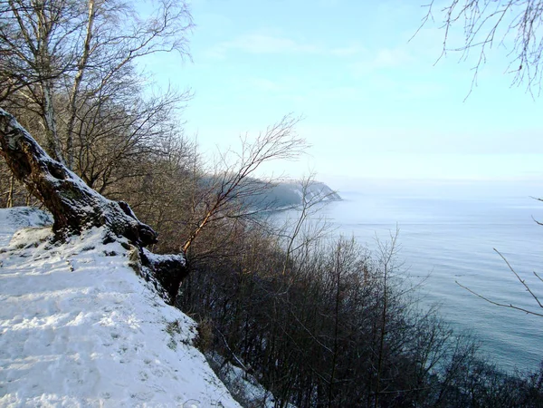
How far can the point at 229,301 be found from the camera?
711 inches

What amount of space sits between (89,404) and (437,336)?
2362 centimetres

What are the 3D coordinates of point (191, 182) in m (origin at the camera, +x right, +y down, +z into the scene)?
(-3.77, -1.00, 14.82)

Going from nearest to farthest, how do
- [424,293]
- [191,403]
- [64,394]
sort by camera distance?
1. [64,394]
2. [191,403]
3. [424,293]

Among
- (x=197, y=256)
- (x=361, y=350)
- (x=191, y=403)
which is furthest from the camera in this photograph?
(x=361, y=350)

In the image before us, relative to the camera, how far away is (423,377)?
1728cm

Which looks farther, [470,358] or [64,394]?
[470,358]

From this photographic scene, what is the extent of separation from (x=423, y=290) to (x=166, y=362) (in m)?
32.9

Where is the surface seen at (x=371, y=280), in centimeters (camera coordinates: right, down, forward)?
(620, 474, 1953)

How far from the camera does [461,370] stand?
1977 centimetres

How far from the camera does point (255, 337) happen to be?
54.9 feet

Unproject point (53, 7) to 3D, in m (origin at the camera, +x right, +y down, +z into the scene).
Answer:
(-3.77, -3.40, 5.46)

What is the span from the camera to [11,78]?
18.2 ft

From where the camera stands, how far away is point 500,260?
4412cm

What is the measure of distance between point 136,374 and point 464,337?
25819mm

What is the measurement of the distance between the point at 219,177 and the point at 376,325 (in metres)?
11.5

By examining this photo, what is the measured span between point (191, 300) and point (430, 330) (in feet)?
53.0

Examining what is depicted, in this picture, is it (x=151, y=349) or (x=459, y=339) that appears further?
(x=459, y=339)

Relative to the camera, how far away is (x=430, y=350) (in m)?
18.8

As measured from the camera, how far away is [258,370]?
13.8 m

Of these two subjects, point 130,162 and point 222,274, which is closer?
point 130,162

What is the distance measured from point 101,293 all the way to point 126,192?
735 cm

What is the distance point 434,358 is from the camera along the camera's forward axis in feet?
62.4
